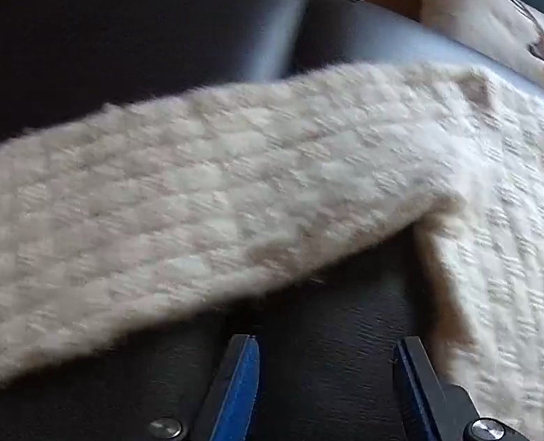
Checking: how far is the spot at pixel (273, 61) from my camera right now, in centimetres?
About 27.4 cm
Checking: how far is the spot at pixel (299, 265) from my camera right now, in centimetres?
About 17.6 cm
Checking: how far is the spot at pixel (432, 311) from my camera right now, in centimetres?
About 18.5 cm
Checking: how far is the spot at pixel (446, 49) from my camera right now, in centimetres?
About 34.4 cm
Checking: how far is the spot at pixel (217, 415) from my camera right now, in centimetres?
About 8.4 cm
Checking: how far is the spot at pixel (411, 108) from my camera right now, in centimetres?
About 24.7 cm
